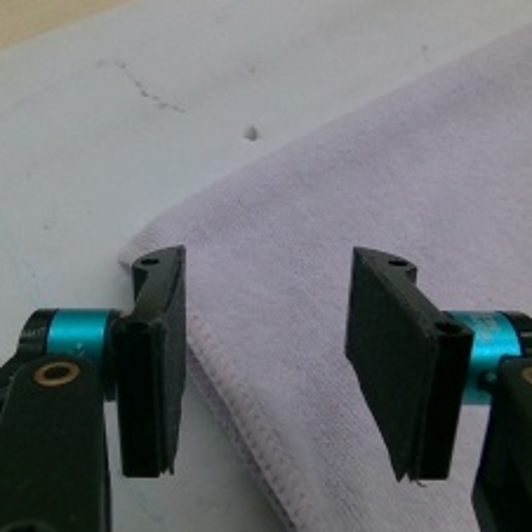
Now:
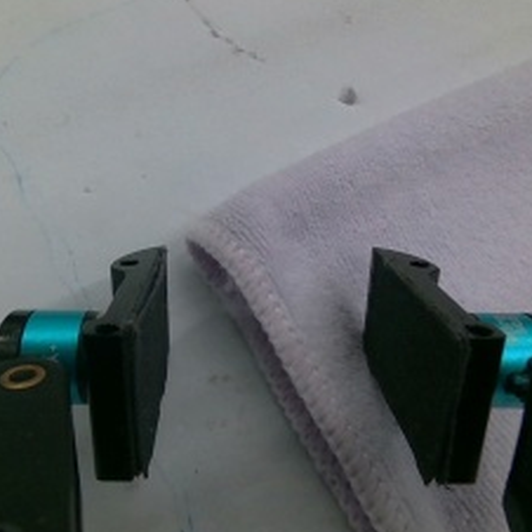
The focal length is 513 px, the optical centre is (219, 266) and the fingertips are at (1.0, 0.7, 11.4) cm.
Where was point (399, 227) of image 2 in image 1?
[283, 232]
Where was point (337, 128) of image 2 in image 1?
[242, 160]
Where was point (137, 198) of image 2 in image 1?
[84, 231]
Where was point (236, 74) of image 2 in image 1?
[161, 124]
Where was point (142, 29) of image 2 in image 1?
[86, 95]
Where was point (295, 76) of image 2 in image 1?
[208, 121]
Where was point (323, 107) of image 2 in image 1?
[231, 144]
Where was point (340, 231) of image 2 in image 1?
[233, 240]
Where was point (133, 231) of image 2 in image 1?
[81, 256]
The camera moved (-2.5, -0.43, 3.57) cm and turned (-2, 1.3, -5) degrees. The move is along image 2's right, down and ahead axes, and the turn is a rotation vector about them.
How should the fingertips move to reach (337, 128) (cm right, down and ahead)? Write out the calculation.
In image 1: (242, 160)
Lens distortion: small
Without the rotation = (242, 160) rotated by (2, -1.3, 5) degrees = (240, 143)
Shift in x = 240 - 337 = -97 px
Pixels from centre = 240 - 219 = 21 px
Depth = (focal length * move right - pixels from centre * move ahead) / shift = (513 * (-2.5) - 21 * 3.57) / (-97) = (-1282.5 - 74.97) / (-97) = -1357.47 / (-97) = 14.0 cm
Right of the camera = (x - centre x) * depth / focal length = (337 - 219) * 14.0 / 513 = 3.2 cm
Down from the camera = (y - centre y) * depth / focal length = (128 - 266) * 14.0 / 513 = -3.8 cm
Offset = (right, down, depth) - fingertips = (3.2, -3.8, 14.0) - (1.0, 0.7, 11.4) = (2.2, -4.5, 2.6) cm
Between the fingers? no
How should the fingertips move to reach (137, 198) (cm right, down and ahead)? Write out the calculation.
In image 1: (84, 231)
Lens distortion: small
Without the rotation = (84, 231) rotated by (2, -1.3, 5) degrees = (75, 200)
Shift in x = 75 - 137 = -62 px
Pixels from centre = 75 - 219 = -144 px
Depth = (focal length * move right - pixels from centre * move ahead) / shift = (513 * (-2.5) - (-144) * 3.57) / (-62) = (-1282.5 - (-514.08)) / (-62) = -768.42 / (-62) = 12.4 cm
Right of the camera = (x - centre x) * depth / focal length = (137 - 219) * 12.4 / 513 = -2.0 cm
Down from the camera = (y - centre y) * depth / focal length = (198 - 266) * 12.4 / 513 = -1.6 cm
Offset = (right, down, depth) - fingertips = (-2.0, -1.6, 12.4) - (1.0, 0.7, 11.4) = (-3.0, -2.3, 1.0) cm
Between the fingers? no
